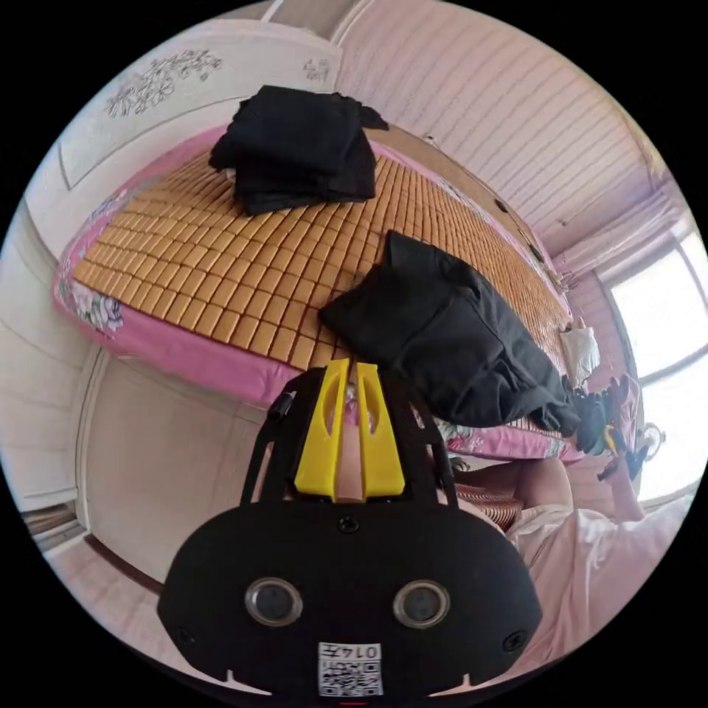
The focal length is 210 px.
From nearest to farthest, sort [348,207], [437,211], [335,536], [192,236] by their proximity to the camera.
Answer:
[335,536] → [192,236] → [348,207] → [437,211]

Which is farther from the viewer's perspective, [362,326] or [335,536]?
[362,326]

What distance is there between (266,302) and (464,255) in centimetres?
50.4

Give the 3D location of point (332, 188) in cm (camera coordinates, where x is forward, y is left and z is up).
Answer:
(26.5, 4.0, 27.8)

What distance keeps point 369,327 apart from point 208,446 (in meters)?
0.68

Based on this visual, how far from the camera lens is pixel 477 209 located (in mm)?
708

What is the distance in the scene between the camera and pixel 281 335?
0.759 feet

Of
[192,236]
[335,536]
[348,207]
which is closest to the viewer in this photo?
[335,536]

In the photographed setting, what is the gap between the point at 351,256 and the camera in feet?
1.00

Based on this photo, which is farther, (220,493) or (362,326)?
(220,493)

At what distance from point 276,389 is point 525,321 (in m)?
0.72

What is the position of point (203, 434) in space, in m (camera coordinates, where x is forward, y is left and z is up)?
(0.561, 0.514, -0.245)

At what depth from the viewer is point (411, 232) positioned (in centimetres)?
39.6

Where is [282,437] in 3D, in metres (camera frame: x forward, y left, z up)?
(0.074, 0.029, -0.030)

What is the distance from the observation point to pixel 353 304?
0.840 feet

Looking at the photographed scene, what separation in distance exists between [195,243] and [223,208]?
3.61 inches

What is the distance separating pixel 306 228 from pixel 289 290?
129 mm

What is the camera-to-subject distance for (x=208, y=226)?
0.23m

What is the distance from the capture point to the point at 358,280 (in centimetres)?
29.4

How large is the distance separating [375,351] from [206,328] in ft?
0.66

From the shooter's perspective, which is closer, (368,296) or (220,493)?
(368,296)

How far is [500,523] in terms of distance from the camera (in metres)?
0.28

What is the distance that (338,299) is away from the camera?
0.850ft
